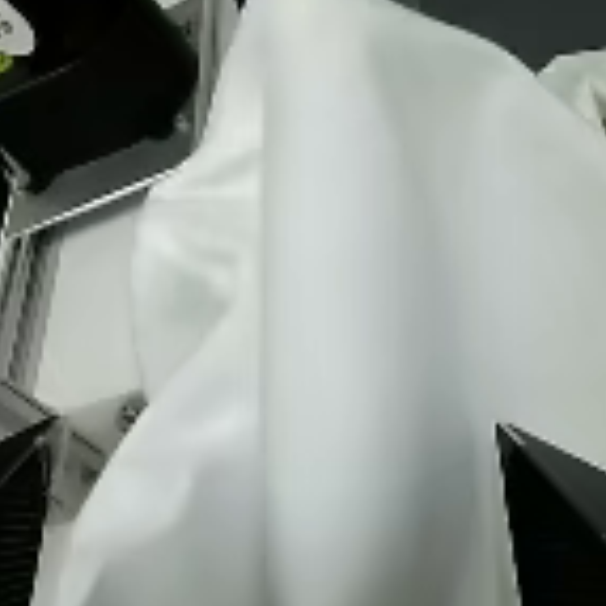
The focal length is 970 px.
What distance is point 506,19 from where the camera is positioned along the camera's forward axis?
557mm

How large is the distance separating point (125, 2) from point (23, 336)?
22.2 cm

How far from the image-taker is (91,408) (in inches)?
21.94

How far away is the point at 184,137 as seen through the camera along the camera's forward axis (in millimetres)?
652

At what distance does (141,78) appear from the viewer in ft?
2.085

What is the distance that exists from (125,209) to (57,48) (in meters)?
0.110

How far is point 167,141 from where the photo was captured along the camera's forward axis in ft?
2.159

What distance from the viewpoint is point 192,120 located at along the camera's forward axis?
66.0cm

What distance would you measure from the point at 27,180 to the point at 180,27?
0.160 meters

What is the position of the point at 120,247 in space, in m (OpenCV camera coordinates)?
(-0.119, -0.036, 0.631)

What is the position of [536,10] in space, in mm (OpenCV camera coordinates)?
(129, -162, 550)

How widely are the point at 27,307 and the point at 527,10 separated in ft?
1.174

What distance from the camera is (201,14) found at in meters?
0.718

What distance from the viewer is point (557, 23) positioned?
1.758 ft

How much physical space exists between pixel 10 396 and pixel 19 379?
12.8cm

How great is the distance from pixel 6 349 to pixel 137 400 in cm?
11.8

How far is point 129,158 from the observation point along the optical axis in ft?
2.174

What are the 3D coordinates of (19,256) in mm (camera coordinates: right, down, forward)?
(-194, -32, 660)
